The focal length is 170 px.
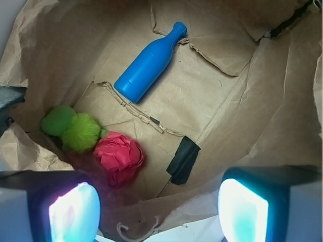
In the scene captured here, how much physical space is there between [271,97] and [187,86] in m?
0.091

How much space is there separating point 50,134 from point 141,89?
112 millimetres

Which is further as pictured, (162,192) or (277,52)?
(162,192)

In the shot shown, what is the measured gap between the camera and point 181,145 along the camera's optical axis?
0.201 m

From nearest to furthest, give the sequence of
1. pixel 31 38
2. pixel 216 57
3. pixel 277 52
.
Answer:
pixel 31 38
pixel 277 52
pixel 216 57

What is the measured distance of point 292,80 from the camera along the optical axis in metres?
0.129

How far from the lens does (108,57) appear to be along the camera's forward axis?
21.4 centimetres

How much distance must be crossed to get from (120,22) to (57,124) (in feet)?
0.490

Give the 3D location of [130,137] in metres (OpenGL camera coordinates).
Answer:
(-0.028, -0.017, -0.207)

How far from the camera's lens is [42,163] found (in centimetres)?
10.9

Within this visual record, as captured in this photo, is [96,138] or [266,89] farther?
[96,138]

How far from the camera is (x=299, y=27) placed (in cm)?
11.9

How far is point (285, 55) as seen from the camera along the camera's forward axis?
0.141m

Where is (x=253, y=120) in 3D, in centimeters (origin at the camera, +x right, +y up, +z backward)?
(10.0, 0.3, -16.4)

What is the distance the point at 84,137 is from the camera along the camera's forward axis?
182 mm

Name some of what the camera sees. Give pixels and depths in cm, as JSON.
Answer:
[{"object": "bottle", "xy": [148, 63], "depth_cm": 18.4}, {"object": "bag", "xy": [282, 91], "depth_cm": 13.7}]

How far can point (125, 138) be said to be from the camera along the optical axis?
0.190 meters

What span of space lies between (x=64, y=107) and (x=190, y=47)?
166 millimetres
